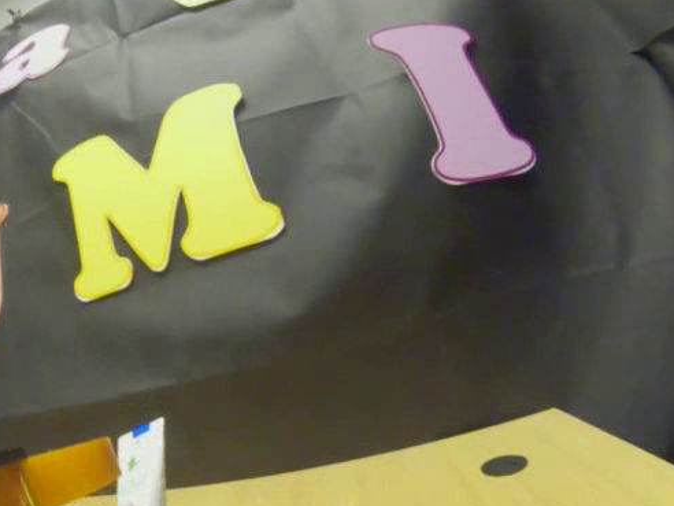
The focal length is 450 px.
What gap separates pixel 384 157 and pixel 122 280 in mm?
425

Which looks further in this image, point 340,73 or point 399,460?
point 340,73

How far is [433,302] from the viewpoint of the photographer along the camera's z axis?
0.552 metres

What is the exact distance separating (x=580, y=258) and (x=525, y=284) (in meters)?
0.094

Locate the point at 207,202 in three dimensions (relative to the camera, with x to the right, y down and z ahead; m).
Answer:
(-0.180, -0.088, 0.609)

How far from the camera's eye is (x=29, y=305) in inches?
23.76

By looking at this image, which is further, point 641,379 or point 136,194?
point 136,194

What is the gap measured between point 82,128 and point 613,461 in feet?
3.104

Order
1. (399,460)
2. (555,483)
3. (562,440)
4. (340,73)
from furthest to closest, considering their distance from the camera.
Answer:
(340,73) → (399,460) → (562,440) → (555,483)

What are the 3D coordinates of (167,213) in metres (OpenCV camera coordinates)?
(-0.244, -0.076, 0.616)

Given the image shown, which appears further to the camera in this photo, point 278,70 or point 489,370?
point 278,70

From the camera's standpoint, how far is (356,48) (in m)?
0.629

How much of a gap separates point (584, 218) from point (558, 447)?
13.27 inches

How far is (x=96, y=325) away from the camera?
0.585 metres

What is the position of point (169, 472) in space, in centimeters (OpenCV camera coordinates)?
(-25.0, 36.5, 54.3)

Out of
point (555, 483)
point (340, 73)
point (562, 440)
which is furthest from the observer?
point (340, 73)

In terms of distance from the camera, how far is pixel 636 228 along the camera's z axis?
522mm

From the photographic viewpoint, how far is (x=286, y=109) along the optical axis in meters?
0.621

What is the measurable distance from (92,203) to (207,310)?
0.297m

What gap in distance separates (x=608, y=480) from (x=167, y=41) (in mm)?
985

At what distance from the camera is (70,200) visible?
64.8 cm

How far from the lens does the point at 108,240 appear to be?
24.40 inches

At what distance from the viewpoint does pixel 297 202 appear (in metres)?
0.588
